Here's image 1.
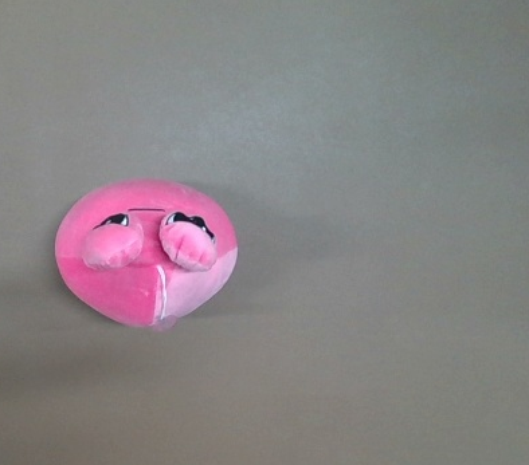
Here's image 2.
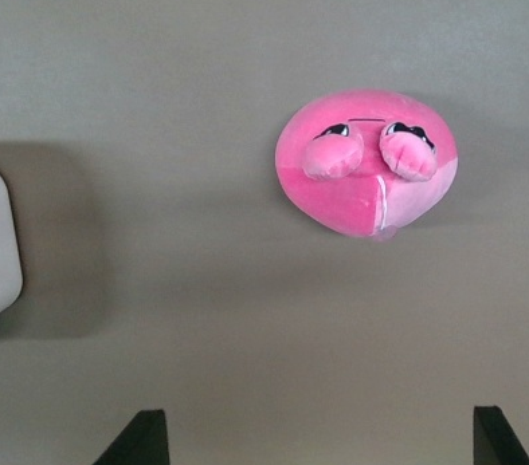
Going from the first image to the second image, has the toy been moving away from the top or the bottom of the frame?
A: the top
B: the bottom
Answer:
B
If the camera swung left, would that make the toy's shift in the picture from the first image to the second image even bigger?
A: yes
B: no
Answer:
A
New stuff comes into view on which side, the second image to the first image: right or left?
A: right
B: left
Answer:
A
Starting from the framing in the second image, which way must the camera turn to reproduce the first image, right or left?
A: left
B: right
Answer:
B
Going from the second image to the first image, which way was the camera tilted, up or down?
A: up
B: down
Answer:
A
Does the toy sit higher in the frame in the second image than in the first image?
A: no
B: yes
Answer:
B
